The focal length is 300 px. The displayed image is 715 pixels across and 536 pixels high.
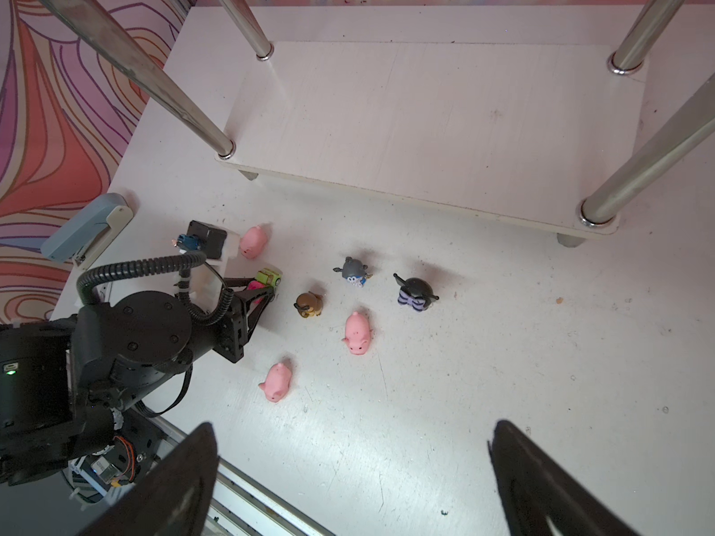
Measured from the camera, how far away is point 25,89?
0.50 m

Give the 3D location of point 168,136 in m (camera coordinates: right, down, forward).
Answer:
(-0.373, -0.241, 0.584)

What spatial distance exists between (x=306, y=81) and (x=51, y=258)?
1.695 ft

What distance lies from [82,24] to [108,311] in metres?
0.24

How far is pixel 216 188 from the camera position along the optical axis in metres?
0.52

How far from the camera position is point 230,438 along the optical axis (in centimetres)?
41.2

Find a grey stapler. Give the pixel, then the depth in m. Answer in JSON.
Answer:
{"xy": [86, 230], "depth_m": 0.518}

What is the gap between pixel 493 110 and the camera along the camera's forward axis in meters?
0.35

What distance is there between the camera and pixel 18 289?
1.815ft

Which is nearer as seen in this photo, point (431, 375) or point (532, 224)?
point (532, 224)

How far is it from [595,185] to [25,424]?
1.700 ft

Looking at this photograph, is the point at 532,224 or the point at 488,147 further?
the point at 488,147

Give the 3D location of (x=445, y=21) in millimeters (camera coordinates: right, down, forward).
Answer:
(141, -369, 483)

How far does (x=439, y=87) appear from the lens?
1.234ft

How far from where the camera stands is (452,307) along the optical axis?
0.38m

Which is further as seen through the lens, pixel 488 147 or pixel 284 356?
pixel 284 356

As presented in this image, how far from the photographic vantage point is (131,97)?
0.64 meters

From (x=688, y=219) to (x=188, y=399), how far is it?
0.66 m
